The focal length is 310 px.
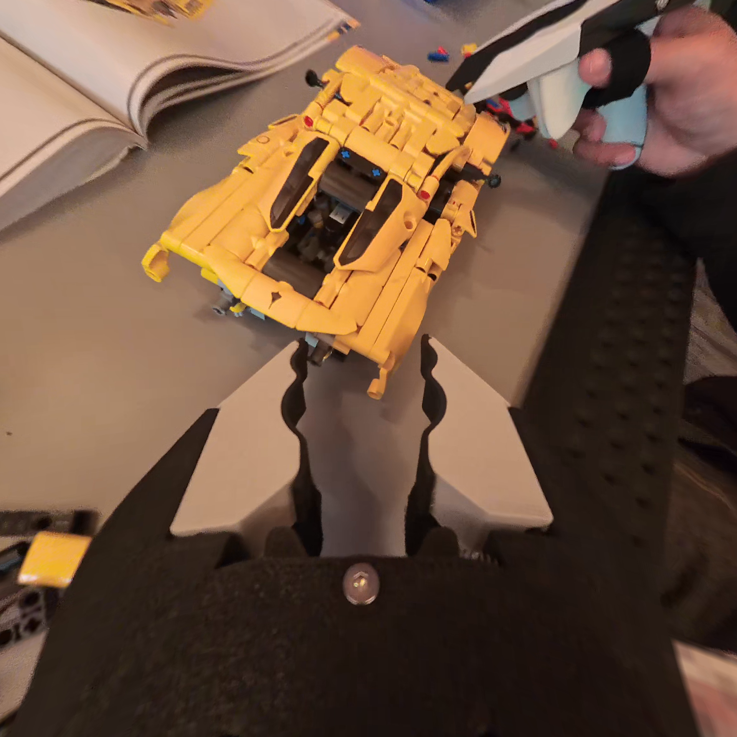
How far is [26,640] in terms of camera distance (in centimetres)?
10.9

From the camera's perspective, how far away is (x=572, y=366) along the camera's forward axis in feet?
0.645

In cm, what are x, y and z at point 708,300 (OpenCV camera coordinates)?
(34.9, -7.0, 31.7)

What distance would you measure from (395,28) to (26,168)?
1.169 ft

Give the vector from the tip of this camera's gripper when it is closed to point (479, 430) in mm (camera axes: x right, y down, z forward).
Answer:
(30, 31, -69)

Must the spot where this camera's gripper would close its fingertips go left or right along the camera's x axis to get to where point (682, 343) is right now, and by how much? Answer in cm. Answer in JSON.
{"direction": "right", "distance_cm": 23.4}

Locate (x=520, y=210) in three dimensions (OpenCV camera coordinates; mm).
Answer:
(131, -136, 267)

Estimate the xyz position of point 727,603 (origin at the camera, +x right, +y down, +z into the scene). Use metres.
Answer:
(0.269, 0.176, 0.232)

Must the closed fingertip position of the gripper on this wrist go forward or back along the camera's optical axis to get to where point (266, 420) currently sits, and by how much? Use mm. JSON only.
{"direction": "back", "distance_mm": 66}

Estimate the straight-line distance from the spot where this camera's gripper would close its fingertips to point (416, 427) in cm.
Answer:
5.9

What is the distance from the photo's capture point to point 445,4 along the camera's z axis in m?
0.362

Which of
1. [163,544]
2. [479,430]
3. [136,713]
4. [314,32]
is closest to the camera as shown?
[136,713]

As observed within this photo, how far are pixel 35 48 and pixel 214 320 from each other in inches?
7.26

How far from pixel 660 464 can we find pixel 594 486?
0.054 m

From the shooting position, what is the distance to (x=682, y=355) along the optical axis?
0.738 feet

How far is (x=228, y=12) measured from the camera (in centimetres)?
25.0

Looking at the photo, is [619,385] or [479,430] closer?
[479,430]

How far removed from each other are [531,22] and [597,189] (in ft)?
0.539

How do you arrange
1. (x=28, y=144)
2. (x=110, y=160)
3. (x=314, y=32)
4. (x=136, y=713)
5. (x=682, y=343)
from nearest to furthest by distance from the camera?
(x=136, y=713) → (x=28, y=144) → (x=110, y=160) → (x=682, y=343) → (x=314, y=32)

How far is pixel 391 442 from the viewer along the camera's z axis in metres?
0.168

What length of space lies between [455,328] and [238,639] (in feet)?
0.626

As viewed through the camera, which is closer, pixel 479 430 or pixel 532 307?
pixel 479 430

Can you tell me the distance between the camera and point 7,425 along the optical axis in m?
0.128

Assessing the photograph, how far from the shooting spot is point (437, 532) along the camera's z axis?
0.060 m

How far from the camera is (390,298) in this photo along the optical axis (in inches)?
5.50

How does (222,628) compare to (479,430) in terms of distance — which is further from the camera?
(479,430)

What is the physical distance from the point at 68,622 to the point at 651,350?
0.992 ft
